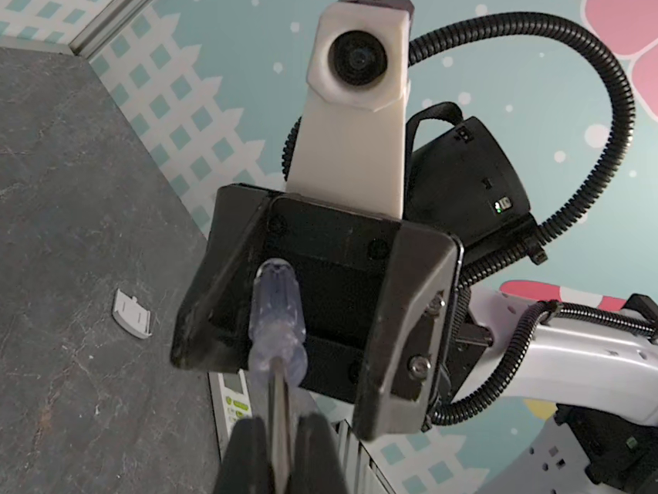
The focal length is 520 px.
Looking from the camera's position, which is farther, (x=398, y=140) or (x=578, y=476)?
(x=578, y=476)

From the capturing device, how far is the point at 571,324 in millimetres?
401

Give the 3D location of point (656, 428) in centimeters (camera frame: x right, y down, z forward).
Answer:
(23.0, 11.5, 42.3)

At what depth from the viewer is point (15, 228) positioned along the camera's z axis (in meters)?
0.480

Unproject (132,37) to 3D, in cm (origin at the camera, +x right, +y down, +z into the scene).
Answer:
(-33.2, -32.9, 79.9)

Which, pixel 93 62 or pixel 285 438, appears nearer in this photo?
pixel 285 438

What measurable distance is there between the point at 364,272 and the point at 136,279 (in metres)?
0.476

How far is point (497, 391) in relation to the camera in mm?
350

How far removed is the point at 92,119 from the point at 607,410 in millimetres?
663

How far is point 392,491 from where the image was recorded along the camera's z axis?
0.941 meters

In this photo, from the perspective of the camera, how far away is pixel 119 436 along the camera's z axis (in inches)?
18.97

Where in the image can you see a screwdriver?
(275, 316)

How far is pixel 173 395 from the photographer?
574 millimetres

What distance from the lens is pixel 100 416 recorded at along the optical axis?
0.471m

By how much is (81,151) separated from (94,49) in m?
0.258

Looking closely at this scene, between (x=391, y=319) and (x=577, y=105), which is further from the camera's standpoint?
(x=577, y=105)

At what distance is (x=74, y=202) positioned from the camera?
57.7 centimetres

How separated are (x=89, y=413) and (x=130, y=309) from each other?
0.129m
